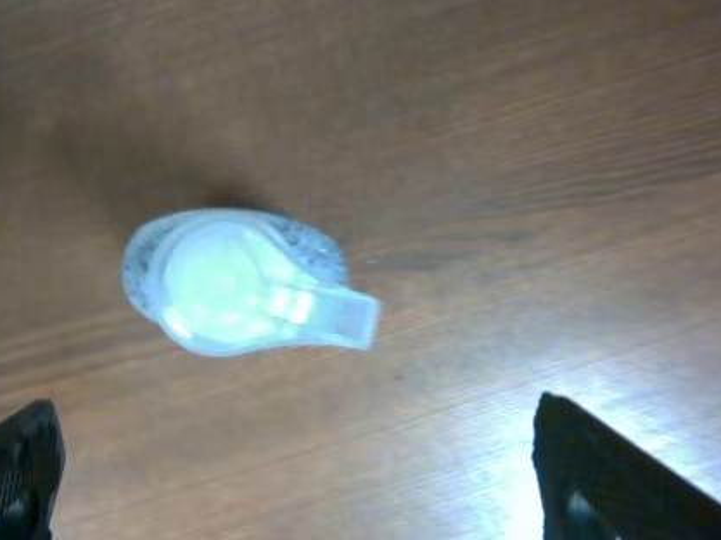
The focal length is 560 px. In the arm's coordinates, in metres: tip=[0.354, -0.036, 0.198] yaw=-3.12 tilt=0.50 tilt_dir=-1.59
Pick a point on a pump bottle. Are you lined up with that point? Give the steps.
Pump bottle: at (232, 279)
Where the gripper would land: (272, 348)
Gap right in the image: about -0.014 m
Gap up in the image: about 0.024 m
Image right, in the arm's axes = (cos(yaw), sin(yaw)) = (cos(-3.12), sin(-3.12)) = (-1.000, -0.022)
Image up, in the arm's axes = (-sin(yaw), cos(yaw)) = (0.022, -1.000)
Move = gap right * image right + gap up * image up = -0.014 * (-1.000, -0.022) + 0.024 * (0.022, -1.000) = (0.015, -0.024) m
Goal = tip + move = (0.354, -0.036) + (0.015, -0.024) = (0.369, -0.060) m
Length of the move = sqrt(0.015^2 + (-0.024)^2) = 0.028 m
Lined up (within 0.02 m)? 0.028 >= 0.02, so no
